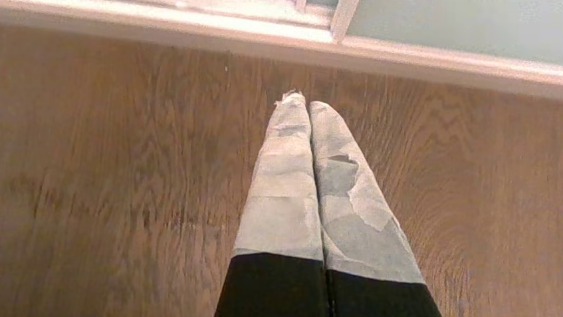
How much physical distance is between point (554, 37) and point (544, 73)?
0.339ft

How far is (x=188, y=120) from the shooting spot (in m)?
0.675

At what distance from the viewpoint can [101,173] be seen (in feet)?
2.141

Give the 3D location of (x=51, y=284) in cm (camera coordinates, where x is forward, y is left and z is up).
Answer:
(62.3, 34.0, -18.5)

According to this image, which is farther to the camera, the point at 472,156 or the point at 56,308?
the point at 472,156

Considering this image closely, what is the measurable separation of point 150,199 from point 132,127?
117mm

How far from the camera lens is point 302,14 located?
24.97 inches

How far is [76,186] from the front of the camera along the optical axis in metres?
0.647

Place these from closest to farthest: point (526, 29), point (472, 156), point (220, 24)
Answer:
1. point (526, 29)
2. point (220, 24)
3. point (472, 156)

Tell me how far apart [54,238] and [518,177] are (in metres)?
0.735

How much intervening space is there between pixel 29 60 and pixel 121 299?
1.347 feet

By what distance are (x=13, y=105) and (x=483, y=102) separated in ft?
2.522

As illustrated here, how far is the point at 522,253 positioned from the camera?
2.263 ft

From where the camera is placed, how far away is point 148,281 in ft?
2.078

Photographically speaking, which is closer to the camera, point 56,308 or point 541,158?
point 56,308

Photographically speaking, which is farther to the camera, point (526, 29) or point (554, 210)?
point (554, 210)

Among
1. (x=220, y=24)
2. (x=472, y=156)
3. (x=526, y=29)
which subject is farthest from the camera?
(x=472, y=156)

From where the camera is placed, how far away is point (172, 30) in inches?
25.82

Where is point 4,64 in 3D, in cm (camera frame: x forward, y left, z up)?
(66.8, 45.3, 15.3)

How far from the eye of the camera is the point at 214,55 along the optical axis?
2.276 feet

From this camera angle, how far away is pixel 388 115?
2.301 feet

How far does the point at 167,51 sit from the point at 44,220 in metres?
0.324

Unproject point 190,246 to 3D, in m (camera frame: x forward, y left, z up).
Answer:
(0.646, 0.138, -0.132)
